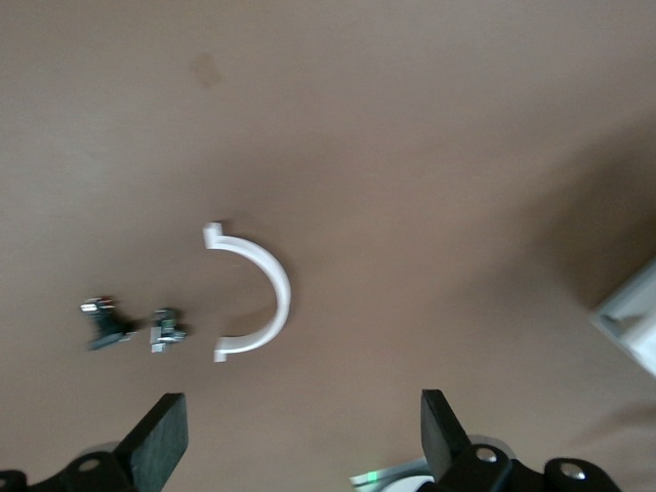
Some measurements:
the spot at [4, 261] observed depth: 0.497 m
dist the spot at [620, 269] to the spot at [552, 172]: 0.168 m
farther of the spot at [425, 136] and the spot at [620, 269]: the spot at [620, 269]
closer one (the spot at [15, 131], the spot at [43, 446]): the spot at [15, 131]
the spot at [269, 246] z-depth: 0.489 m
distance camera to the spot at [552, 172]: 0.450 m
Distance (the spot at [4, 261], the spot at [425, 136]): 0.538 m
